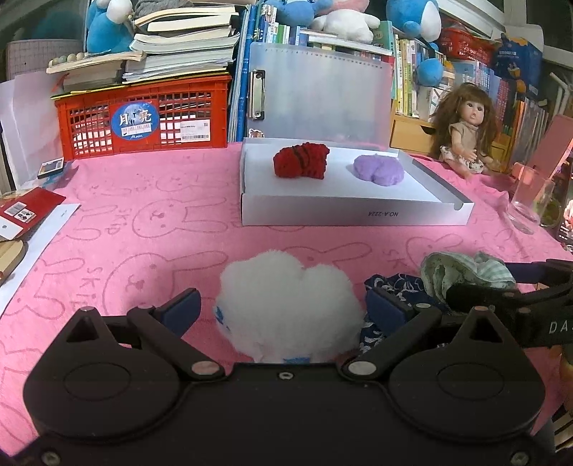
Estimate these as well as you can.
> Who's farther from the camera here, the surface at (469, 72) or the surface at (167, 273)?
surface at (469, 72)
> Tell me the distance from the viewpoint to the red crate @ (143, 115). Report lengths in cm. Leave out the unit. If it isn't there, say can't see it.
43.8
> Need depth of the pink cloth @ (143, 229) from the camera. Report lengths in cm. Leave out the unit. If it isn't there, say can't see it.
24.5
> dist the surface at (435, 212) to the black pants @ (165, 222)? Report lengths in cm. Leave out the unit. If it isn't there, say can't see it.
can't see it
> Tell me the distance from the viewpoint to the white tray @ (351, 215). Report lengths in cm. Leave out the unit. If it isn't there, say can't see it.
27.4
